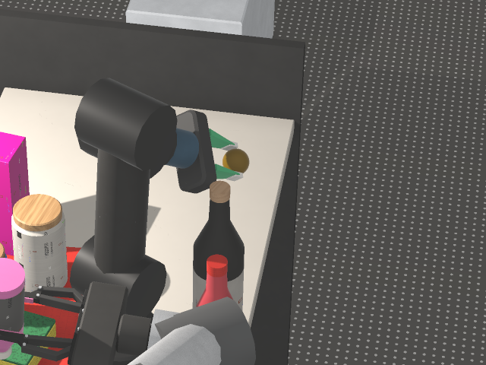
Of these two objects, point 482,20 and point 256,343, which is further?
point 482,20

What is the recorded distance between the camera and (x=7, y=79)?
3292 mm

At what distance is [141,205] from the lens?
260.3 centimetres

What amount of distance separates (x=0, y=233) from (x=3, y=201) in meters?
0.070

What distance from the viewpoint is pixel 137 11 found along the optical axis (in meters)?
4.157

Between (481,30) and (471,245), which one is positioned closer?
(471,245)

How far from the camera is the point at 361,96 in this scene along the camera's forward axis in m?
4.668

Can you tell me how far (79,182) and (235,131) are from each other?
0.996 ft

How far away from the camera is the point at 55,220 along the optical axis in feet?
9.169

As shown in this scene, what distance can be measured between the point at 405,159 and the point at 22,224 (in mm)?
1840

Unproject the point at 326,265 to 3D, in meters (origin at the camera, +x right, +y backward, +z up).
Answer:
(0.190, -4.164, -0.188)

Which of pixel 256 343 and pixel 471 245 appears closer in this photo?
pixel 256 343

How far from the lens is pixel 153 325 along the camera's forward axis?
2482 mm

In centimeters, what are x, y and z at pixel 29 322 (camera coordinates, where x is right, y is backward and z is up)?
(-32.5, -278.2, -21.3)

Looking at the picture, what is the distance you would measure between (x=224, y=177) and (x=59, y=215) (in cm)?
26.4

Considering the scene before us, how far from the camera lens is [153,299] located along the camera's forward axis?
2.712 metres

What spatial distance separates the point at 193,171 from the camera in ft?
9.091
